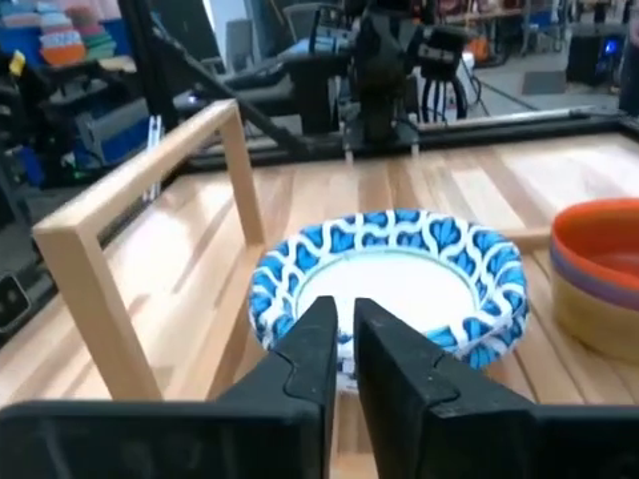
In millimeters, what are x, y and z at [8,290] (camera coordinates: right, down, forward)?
(-293, 48, 390)

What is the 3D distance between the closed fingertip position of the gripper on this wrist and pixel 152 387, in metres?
0.143

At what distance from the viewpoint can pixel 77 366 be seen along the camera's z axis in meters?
0.334

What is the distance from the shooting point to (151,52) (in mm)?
682

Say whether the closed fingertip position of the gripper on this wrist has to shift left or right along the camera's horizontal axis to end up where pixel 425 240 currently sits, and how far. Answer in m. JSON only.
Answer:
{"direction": "right", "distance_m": 0.079}

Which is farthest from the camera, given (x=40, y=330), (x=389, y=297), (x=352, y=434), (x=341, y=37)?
(x=341, y=37)

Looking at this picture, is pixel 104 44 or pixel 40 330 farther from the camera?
pixel 104 44

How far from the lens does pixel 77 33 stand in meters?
2.180

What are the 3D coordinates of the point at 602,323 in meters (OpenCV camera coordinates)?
(0.177, 0.053, 0.272)

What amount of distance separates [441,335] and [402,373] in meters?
0.174

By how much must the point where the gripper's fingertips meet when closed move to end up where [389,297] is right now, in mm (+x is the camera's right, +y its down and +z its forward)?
(44, 22, 204)

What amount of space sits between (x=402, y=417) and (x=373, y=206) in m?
0.495

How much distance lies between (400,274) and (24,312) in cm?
35.3

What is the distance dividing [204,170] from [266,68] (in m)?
0.596

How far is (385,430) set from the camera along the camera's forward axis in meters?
0.082

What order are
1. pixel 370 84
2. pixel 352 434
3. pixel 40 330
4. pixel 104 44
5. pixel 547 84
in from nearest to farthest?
pixel 352 434 < pixel 40 330 < pixel 370 84 < pixel 104 44 < pixel 547 84

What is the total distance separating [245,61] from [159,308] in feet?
15.513

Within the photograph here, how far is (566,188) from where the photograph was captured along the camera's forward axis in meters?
0.543

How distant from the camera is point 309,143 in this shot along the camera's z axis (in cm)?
76.1

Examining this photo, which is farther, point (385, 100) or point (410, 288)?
point (385, 100)

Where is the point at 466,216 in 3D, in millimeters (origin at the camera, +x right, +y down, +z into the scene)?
(170, -27, 504)

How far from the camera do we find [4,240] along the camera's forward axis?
2.963 m

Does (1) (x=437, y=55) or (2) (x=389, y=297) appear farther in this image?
(1) (x=437, y=55)

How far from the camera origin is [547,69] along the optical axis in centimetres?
556.6

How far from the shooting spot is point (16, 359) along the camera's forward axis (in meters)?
0.350

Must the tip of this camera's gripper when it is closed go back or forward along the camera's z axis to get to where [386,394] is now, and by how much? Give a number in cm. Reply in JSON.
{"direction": "back", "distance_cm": 3.1}

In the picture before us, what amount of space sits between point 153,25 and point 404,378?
0.751 m
